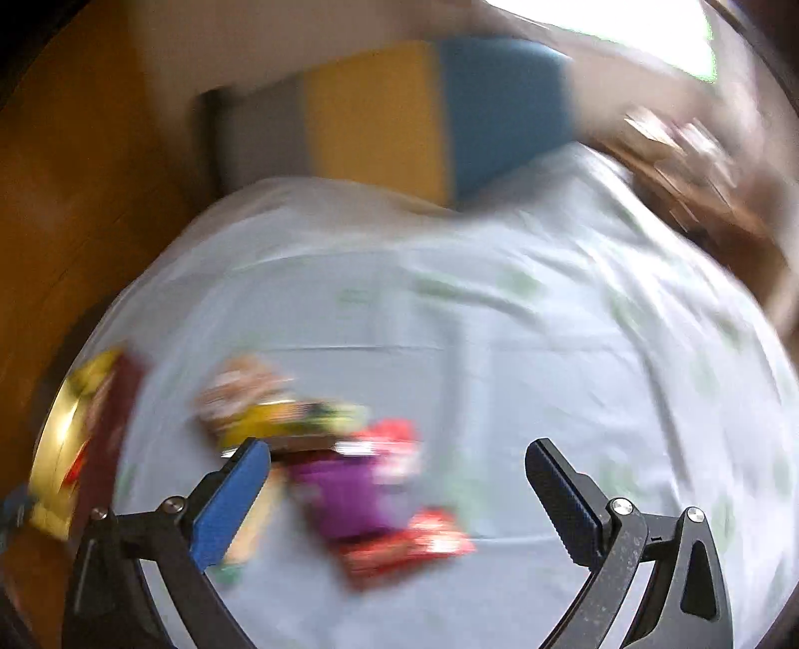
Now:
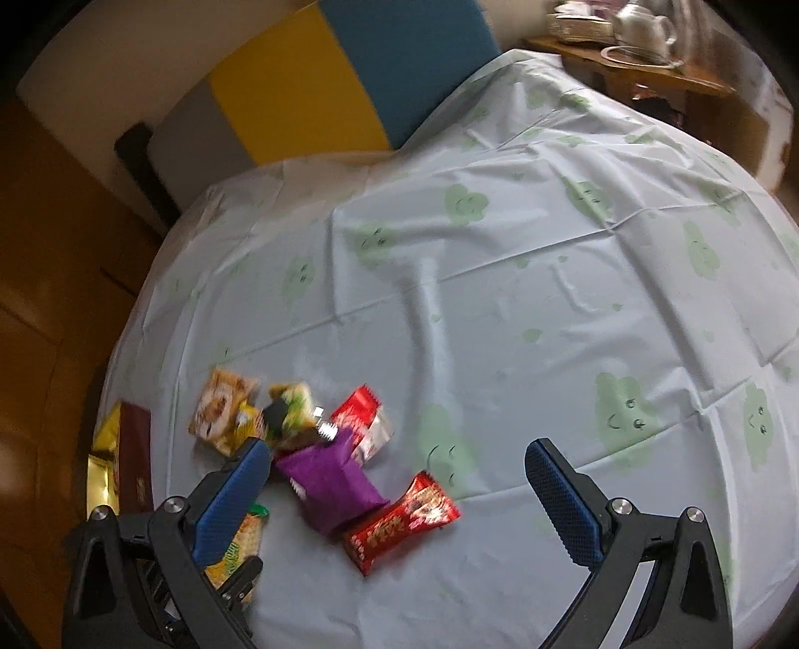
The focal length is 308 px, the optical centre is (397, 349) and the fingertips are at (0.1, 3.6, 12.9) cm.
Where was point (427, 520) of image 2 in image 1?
[435, 550]
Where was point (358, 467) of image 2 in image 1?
[378, 488]
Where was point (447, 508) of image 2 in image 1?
[453, 543]
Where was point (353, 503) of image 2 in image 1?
[365, 520]
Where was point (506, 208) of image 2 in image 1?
[553, 299]
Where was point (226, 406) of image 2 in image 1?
[241, 394]
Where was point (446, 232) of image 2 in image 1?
[497, 304]
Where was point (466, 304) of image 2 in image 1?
[503, 372]
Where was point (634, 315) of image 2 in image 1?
[640, 417]
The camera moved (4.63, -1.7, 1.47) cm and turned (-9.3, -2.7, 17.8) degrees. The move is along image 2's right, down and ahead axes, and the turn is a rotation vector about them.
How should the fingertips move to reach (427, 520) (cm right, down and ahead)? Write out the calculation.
Match in image 1: (435, 550)
Lens distortion: too large to triangulate
Depth ≈ 16.3 cm
Right of the camera ≈ 1.8 cm
Down from the camera ≈ 10.3 cm
Offset = (right, down, depth) - fingertips = (1.8, 10.3, 16.3) - (0.1, 3.6, 12.9) = (1.7, 6.7, 3.4) cm
If I closed now, would that point be between the fingertips? no
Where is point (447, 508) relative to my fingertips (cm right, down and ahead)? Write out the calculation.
Match in image 1: (453, 543)
Lens distortion: too large to triangulate
Depth ≈ 16.7 cm
Right of the camera ≈ 3.0 cm
Down from the camera ≈ 9.6 cm
Offset = (right, down, depth) - fingertips = (3.0, 9.6, 16.7) - (0.1, 3.6, 12.9) = (2.9, 6.0, 3.8) cm
If I closed now, would that point be between the fingertips? no
